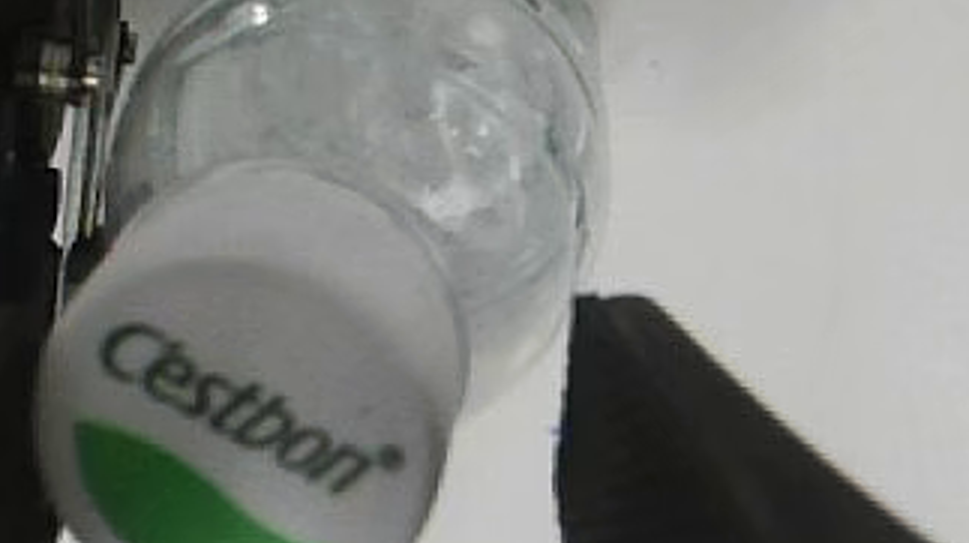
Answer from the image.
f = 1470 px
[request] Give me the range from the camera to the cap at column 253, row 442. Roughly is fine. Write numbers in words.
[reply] Eleven centimetres
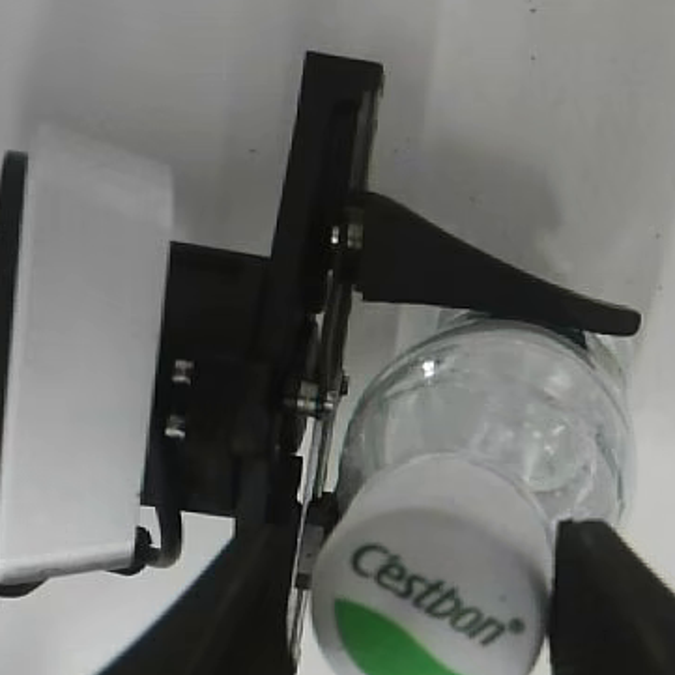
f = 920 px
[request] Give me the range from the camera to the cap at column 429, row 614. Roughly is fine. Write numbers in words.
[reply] Eleven centimetres
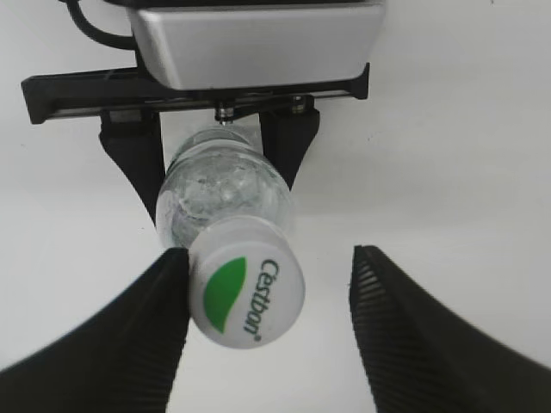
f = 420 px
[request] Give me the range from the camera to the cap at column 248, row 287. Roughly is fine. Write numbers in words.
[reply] Eleven centimetres
